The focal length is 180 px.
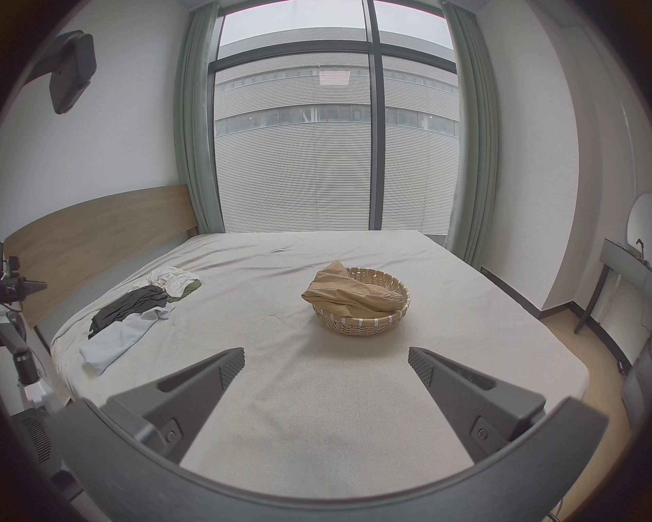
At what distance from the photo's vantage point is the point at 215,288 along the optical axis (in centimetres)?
63.1

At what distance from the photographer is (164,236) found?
101.6cm

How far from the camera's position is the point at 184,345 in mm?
371

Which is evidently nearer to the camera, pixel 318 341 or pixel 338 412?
pixel 338 412

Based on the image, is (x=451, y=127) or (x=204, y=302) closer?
(x=204, y=302)

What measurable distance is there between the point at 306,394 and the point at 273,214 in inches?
55.55

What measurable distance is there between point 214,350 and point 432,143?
71.61 inches

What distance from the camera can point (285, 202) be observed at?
4.674 feet

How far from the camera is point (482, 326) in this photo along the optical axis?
0.389 m

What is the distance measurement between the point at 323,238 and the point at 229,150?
1131mm

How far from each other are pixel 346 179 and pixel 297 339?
1.318 metres

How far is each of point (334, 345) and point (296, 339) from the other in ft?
0.316

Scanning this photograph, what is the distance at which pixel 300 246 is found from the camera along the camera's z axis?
3.419 ft

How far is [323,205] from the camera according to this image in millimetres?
1447

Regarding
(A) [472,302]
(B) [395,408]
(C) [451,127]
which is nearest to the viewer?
(B) [395,408]

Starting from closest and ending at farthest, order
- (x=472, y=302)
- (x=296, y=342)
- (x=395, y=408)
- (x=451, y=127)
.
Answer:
1. (x=395, y=408)
2. (x=296, y=342)
3. (x=472, y=302)
4. (x=451, y=127)

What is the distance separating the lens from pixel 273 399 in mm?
274

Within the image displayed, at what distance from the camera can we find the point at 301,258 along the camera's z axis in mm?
863

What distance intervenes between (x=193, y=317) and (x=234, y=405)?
13.96 inches

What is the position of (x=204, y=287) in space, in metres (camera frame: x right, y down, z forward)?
(-0.501, 0.106, 0.639)

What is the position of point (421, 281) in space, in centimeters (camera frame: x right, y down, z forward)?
(37.7, 7.9, 63.7)

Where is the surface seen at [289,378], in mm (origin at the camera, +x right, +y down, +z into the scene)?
(-73, 238, 316)
